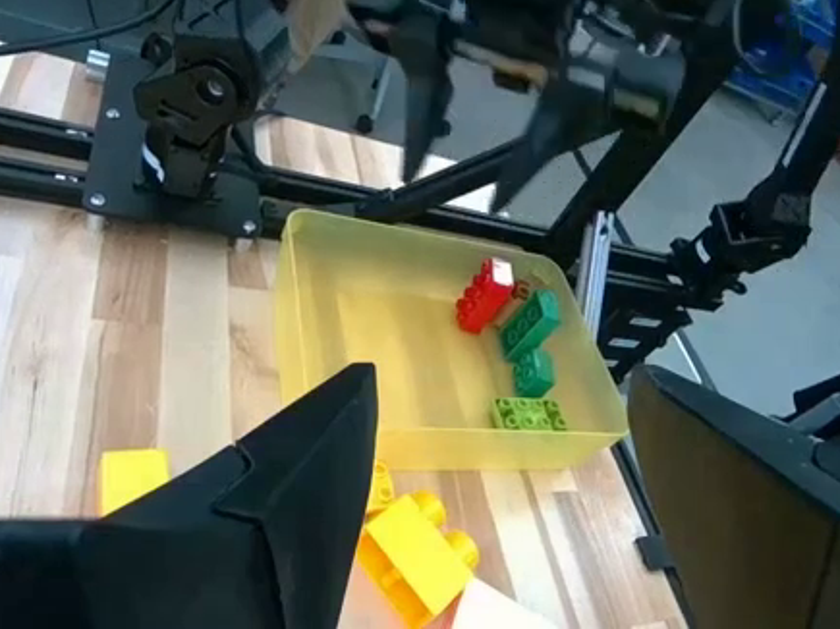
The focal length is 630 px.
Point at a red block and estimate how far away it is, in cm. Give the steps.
Position in the image: (481, 301)
Opposite edges: (463, 329), (507, 263)
Apparent span = √((507 − 463)² + (329 − 263)²) = 79 px
Real span ≈ 7.0 cm
Depth = focal length × real span / apparent span = 630 × 7.0 / 79 = 55.8 cm
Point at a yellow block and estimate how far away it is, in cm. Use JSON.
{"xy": [134, 471], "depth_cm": 32.3}
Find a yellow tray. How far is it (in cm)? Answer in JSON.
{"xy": [375, 278], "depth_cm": 54.6}
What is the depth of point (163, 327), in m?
0.424
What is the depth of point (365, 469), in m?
0.094
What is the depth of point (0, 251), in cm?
40.6
